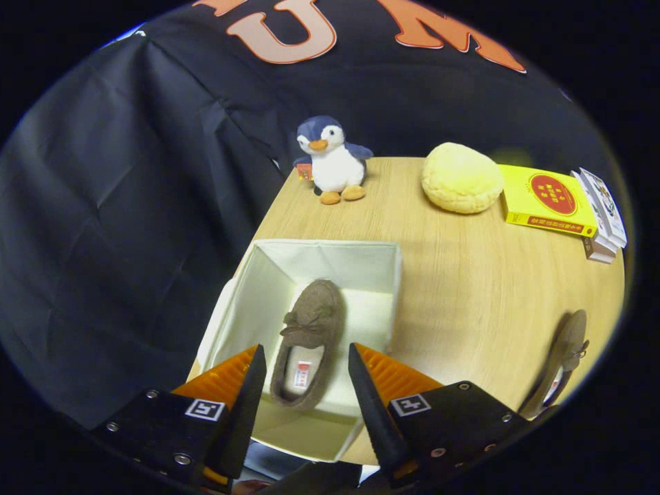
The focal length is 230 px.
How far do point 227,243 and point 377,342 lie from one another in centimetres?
79.3

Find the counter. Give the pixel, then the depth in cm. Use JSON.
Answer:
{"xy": [477, 289], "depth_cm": 31.2}

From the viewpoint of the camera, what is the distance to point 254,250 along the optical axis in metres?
0.272

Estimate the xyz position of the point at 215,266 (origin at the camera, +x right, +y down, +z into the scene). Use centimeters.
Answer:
(-45.5, 8.4, 81.7)

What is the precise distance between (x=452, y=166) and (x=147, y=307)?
90.9cm

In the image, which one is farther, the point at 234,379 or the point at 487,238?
the point at 487,238

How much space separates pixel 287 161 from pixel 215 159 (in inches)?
11.46

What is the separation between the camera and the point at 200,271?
2.448 feet

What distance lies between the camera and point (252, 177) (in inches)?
33.89

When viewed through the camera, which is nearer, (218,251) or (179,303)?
(179,303)

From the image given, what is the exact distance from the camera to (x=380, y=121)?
0.550m

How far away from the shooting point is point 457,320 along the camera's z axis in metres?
0.295

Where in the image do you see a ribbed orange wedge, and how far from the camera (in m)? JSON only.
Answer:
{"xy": [226, 375], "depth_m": 0.096}

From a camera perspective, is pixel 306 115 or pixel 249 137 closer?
pixel 306 115

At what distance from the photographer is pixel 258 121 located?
2.302 ft

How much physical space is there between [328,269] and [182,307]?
66.6 cm

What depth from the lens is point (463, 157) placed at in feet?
1.081

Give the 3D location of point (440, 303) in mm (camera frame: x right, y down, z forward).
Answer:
(179, 99, 321)

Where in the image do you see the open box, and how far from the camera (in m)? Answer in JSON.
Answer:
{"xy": [381, 275], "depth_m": 0.278}

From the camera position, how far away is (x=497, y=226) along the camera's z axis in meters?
0.358

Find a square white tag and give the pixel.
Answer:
[204, 409]
